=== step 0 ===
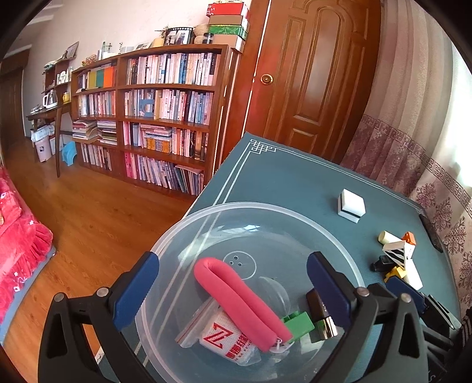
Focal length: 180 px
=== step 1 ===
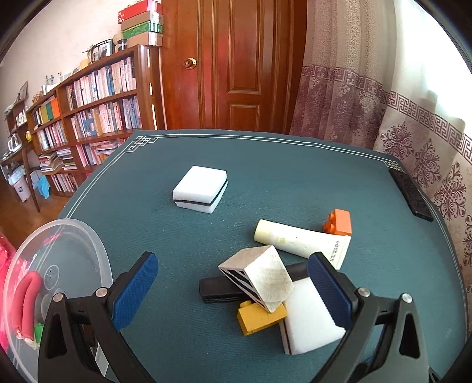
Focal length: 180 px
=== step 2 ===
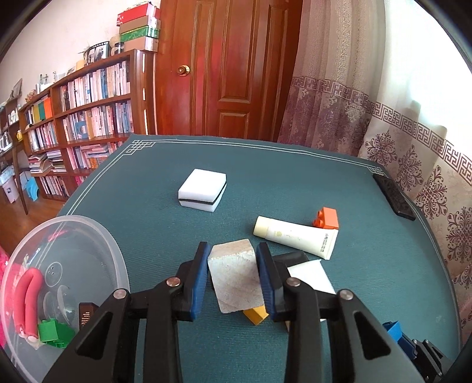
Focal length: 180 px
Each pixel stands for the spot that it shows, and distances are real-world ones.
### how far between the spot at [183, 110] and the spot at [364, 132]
954 mm.

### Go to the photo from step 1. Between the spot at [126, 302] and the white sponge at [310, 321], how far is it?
120 mm.

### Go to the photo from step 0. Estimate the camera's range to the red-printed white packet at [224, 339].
99 mm.

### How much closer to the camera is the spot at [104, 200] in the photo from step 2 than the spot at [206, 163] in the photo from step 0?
907 mm.

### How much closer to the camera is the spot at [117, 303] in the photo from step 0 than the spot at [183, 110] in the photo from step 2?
915 mm.

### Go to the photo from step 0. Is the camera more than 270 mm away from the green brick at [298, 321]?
Nope.

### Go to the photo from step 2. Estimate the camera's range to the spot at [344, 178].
341 mm.

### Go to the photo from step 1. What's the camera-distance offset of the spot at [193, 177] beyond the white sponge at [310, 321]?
114 mm.

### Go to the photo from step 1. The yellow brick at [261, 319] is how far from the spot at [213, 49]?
1097 mm.

